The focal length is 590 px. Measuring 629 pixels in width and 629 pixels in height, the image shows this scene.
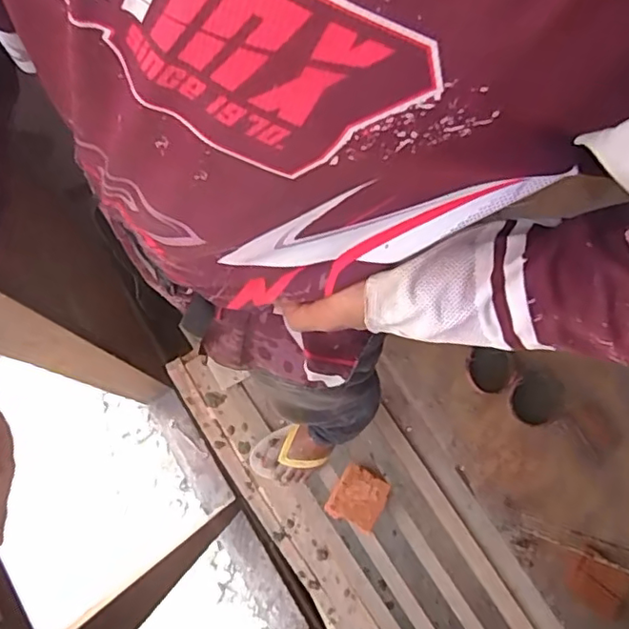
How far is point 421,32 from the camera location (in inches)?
6.91

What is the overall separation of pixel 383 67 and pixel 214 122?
0.256 feet

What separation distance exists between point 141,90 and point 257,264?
15.3cm

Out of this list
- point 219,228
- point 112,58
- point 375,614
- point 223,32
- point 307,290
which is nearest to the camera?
point 223,32

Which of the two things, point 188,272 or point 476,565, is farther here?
point 476,565

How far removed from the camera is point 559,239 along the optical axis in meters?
0.338

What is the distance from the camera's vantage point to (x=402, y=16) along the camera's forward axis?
172 mm

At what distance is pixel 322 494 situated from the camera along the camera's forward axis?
1.334 m

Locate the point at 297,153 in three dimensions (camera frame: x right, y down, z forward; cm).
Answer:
(-0.7, -6.4, 23.4)

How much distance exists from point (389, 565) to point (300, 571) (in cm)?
52.5

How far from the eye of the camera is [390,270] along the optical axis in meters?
0.365

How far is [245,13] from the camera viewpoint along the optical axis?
180mm

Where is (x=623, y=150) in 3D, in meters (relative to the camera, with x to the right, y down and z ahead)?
(0.119, -0.063, 0.226)

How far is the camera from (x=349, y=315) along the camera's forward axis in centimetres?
38.8

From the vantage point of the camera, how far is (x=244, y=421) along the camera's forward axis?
137.8 cm

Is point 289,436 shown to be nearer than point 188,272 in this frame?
No

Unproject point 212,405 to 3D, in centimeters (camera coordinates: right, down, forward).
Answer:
(-24.3, 21.6, 139.4)

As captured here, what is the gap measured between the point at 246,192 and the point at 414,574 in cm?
125.6

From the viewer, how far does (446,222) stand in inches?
13.24

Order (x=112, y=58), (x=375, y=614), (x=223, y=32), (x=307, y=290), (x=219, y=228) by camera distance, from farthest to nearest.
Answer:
(x=375, y=614) → (x=307, y=290) → (x=219, y=228) → (x=112, y=58) → (x=223, y=32)

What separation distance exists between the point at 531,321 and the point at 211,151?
20.9cm

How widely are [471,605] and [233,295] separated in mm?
1195

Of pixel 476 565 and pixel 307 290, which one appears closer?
pixel 307 290
